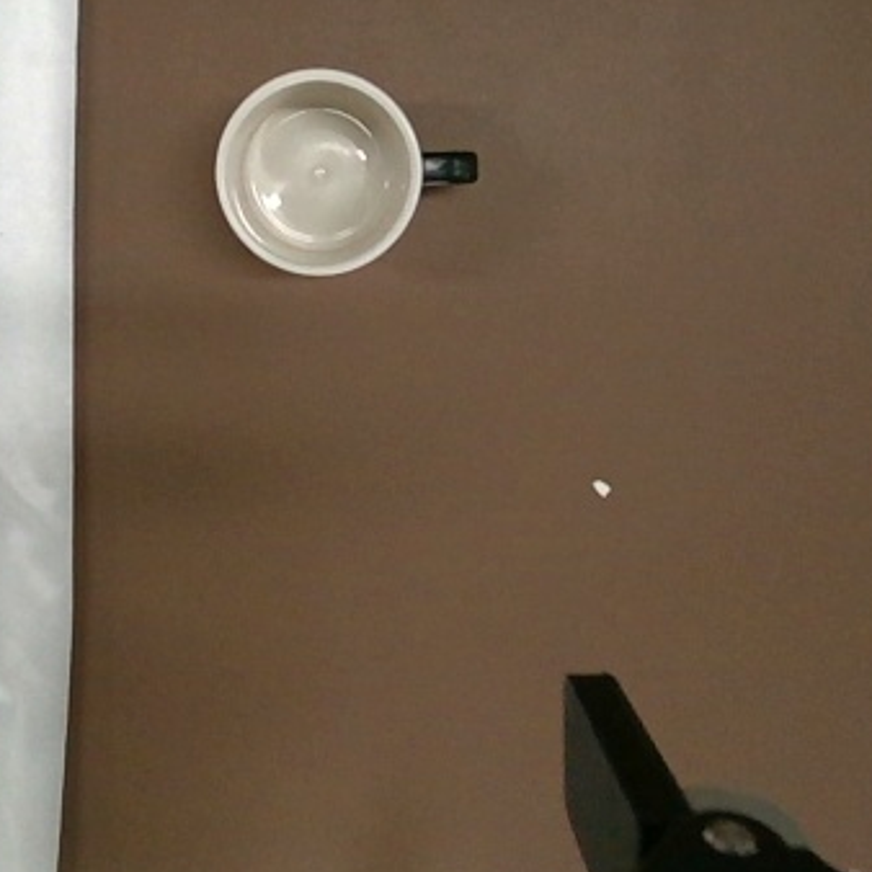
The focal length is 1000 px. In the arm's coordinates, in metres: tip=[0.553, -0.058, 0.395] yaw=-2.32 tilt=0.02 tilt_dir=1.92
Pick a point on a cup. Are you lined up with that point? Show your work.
Cup: pixel (323, 171)
Going straight down, the gripper lands at: (318, 342)
Offset right in the image ~ 0.006 m
Offset up in the image ~ 0.094 m
Image right, in the arm's axes = (cos(yaw), sin(yaw)) = (cos(-2.32), sin(-2.32)) = (-0.681, -0.732)
Image up, in the arm's axes = (-sin(yaw), cos(yaw)) = (0.732, -0.681)
Move = offset right * image right + offset up * image up = 0.006 * (-0.681, -0.732) + 0.094 * (0.732, -0.681) = (0.065, -0.068) m
Goal = tip + move = (0.553, -0.058) + (0.065, -0.068) = (0.618, -0.126) m
Distance to move = sqrt(0.065**2 + (-0.068)**2) = 0.094 m
Lined up (within 0.02 m)? 0.094 >= 0.02, so no
